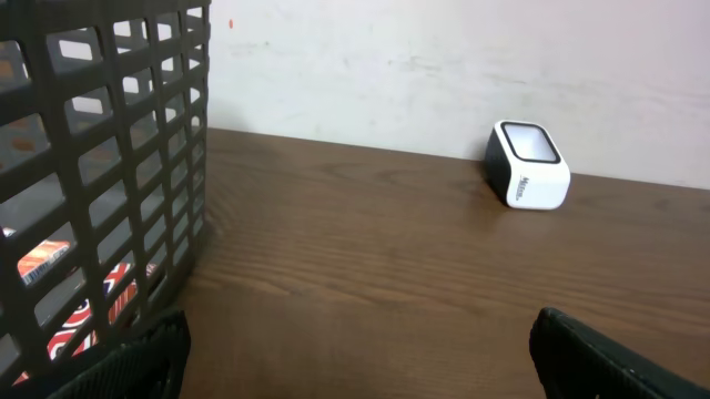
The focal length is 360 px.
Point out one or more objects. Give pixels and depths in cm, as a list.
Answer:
- basket wall (112,133): 16.0 cm

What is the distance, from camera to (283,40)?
52.3 cm

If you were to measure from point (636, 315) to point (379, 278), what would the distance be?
0.256 m

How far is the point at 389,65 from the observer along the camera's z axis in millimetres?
541

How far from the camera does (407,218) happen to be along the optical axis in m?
0.446

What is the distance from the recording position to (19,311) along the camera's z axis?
0.123 metres

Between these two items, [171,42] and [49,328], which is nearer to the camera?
[49,328]

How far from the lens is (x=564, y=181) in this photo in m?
0.474

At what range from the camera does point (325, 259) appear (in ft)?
1.194

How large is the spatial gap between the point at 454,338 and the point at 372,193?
230mm

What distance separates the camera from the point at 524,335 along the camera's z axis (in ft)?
1.028

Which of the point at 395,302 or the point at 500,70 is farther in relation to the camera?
the point at 500,70

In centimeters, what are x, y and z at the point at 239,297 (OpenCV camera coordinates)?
(-10.2, 8.4, 30.9)

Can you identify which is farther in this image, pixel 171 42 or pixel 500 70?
pixel 500 70

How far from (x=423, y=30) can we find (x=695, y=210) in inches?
20.35

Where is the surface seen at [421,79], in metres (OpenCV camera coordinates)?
(0.096, -0.184, 0.551)

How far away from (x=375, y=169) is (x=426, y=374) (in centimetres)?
32.9

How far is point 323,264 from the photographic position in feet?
1.172
